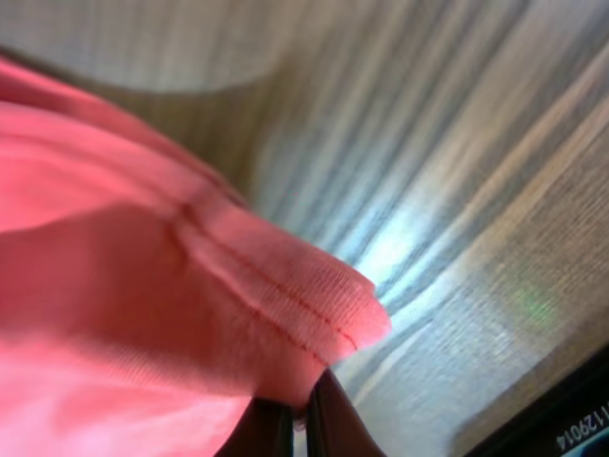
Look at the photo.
Can you tell how far the spot at x=541, y=312 is from the camera?
A: 27 centimetres
B: 16 centimetres
C: 46 centimetres
Answer: B
the spot at x=603, y=432 vs the spot at x=496, y=123, which is further away
A: the spot at x=496, y=123
B: the spot at x=603, y=432
Answer: B
Tell me the distance between the camera and the spot at x=596, y=183.
A: 13 centimetres
B: 20 centimetres
Answer: A
The spot at x=4, y=50 is how far from the camera?
A: 22 centimetres
B: 10 centimetres
C: 2 centimetres
D: 5 centimetres
Answer: B
I'd like the distance from the camera to the spot at x=170, y=159.
A: 12 centimetres
B: 2 centimetres
C: 7 centimetres
D: 4 centimetres
Answer: A
What distance is the spot at x=4, y=133 from the camera at?
A: 6 centimetres
B: 3 centimetres
C: 11 centimetres
D: 1 centimetre
Answer: C
Roughly how far is the spot at x=603, y=432 from the spot at x=541, y=312 in the actual scene, in cm? A rough figure will do.
Answer: 5 centimetres
